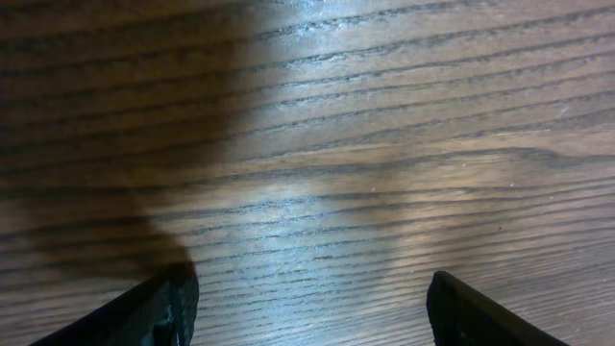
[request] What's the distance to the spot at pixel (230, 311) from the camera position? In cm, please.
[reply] About 10.7 cm.
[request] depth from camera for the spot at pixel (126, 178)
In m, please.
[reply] About 0.079 m.
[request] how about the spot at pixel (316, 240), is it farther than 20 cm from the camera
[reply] Nope.
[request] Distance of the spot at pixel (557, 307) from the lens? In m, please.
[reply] About 0.159 m.
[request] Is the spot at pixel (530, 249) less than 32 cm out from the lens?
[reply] Yep.
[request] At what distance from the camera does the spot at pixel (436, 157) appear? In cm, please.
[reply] About 10.1 cm.
